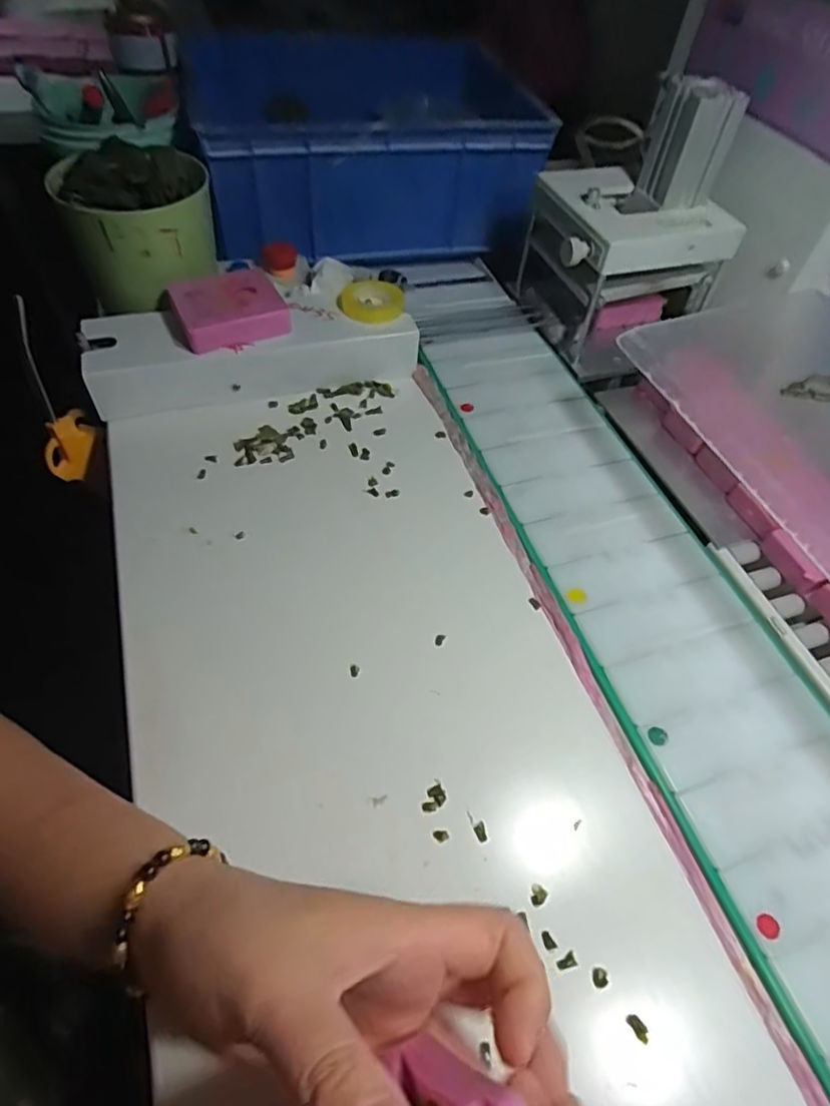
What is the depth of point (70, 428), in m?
0.453
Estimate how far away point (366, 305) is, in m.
0.498
